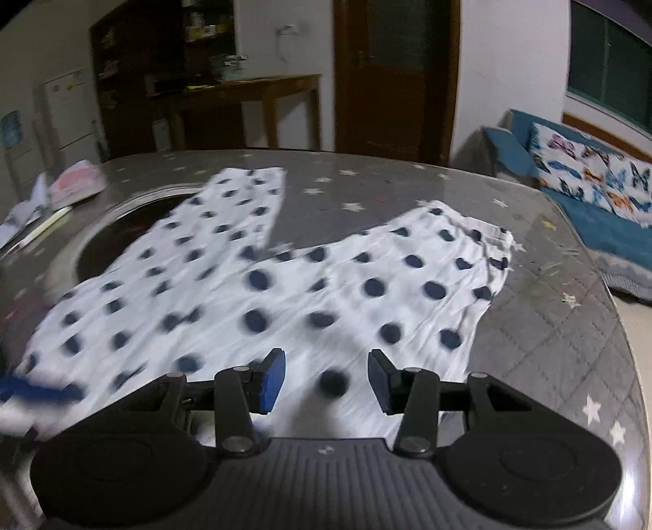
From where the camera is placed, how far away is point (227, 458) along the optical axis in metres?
0.05

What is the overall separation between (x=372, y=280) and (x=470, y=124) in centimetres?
200.6

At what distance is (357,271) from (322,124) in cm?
215.8

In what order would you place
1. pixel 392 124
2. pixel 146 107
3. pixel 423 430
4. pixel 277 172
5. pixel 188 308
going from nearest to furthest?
pixel 423 430
pixel 188 308
pixel 277 172
pixel 392 124
pixel 146 107

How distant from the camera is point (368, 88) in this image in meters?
1.94

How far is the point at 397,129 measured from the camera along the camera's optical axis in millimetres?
2083

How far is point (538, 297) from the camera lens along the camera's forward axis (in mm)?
239

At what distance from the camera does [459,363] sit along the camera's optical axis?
0.19m

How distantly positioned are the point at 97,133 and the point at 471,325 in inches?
159.63

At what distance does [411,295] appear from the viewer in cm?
23.5

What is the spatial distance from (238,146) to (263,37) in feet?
3.28

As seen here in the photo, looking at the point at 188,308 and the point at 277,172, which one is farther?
the point at 277,172

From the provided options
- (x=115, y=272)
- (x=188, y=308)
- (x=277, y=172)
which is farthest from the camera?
(x=277, y=172)

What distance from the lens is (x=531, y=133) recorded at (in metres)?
1.38

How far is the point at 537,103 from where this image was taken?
1363 millimetres

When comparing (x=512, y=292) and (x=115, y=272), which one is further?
(x=115, y=272)

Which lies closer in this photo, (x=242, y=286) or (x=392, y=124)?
(x=242, y=286)

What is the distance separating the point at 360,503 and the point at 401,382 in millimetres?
56

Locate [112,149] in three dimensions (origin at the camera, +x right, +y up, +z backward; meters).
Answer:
(-2.680, 1.679, -2.839)

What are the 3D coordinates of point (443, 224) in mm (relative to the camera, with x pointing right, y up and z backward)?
(130, 65, -314)

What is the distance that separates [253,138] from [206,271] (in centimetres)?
242.8

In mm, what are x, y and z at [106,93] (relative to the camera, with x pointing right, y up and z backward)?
(-2650, 2289, -2386)

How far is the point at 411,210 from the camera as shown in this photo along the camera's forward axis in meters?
0.36
